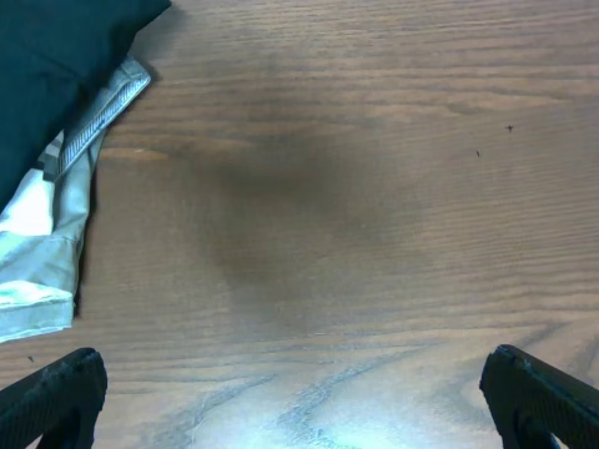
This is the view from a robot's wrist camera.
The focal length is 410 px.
Question: tool tip to the dark fabric seen at (3, 61), distance please
Give it in m. Roughly is fine. Leave out the unit.
Answer: 0.27

